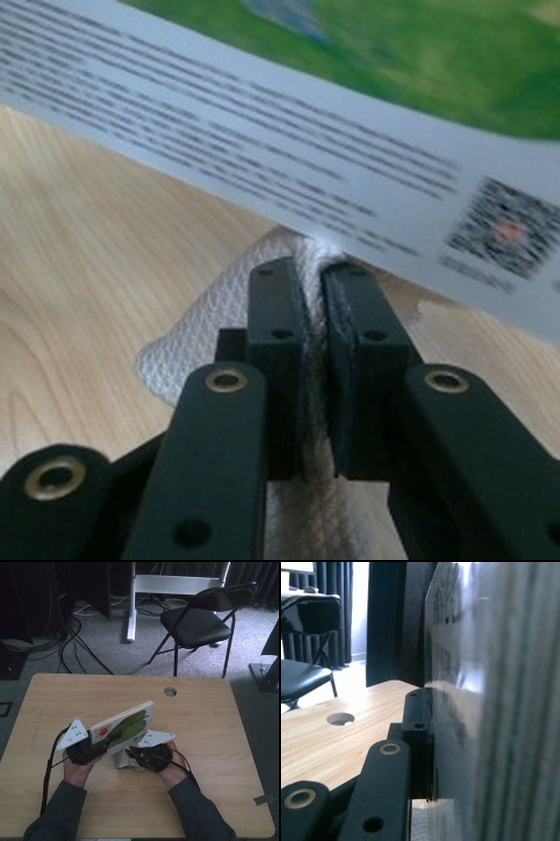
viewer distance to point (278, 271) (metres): 0.10
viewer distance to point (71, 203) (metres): 0.25
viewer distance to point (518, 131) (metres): 0.07
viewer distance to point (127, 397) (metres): 0.19
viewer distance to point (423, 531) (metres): 0.07
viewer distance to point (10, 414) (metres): 0.18
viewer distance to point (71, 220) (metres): 0.24
